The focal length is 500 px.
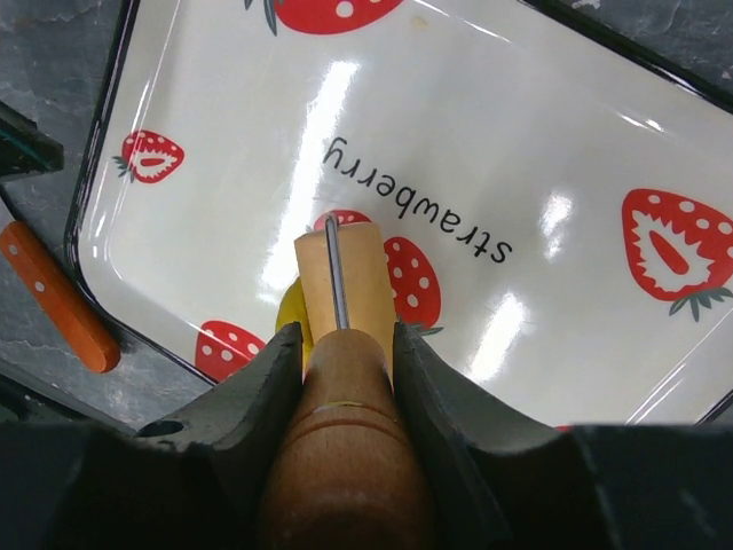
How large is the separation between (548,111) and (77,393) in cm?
37.1

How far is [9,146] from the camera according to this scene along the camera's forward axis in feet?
0.700

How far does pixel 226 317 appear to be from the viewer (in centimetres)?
30.6

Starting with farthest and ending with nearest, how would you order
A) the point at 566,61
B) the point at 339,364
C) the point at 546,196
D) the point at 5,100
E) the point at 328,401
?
1. the point at 5,100
2. the point at 546,196
3. the point at 566,61
4. the point at 339,364
5. the point at 328,401

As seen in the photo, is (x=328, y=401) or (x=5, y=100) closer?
(x=328, y=401)

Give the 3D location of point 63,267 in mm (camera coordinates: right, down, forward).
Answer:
(-206, -5, 329)

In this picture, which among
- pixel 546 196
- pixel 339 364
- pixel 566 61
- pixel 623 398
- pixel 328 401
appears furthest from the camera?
pixel 623 398

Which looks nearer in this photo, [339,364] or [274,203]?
[339,364]

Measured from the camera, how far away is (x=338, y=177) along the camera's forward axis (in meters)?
0.261

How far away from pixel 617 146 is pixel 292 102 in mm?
157

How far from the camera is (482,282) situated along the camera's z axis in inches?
10.25

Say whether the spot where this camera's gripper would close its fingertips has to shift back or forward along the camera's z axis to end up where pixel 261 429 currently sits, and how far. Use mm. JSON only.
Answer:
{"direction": "back", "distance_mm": 77}

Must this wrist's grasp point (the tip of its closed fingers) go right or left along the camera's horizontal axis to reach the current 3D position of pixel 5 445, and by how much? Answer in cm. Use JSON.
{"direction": "left", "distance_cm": 2.0}

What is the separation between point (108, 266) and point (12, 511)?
0.317 meters

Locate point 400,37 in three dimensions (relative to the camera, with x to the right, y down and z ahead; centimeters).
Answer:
(1.6, -11.1, 23.2)

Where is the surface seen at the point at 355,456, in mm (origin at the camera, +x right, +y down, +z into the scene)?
(-2, 31, 83)

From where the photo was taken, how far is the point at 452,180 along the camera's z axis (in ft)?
0.812

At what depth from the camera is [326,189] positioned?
0.869 feet

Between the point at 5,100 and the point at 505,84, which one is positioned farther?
the point at 5,100

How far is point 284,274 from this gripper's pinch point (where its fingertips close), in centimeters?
14.5

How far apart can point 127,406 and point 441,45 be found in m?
0.319

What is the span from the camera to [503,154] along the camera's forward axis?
0.781ft

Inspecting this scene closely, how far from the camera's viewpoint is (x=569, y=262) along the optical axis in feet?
0.809

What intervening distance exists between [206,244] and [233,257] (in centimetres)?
1.8

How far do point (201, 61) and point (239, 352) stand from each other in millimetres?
170

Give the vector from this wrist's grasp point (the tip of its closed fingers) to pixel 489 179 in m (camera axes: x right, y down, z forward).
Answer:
(0.065, -0.064, 0.094)

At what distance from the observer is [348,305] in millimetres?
210
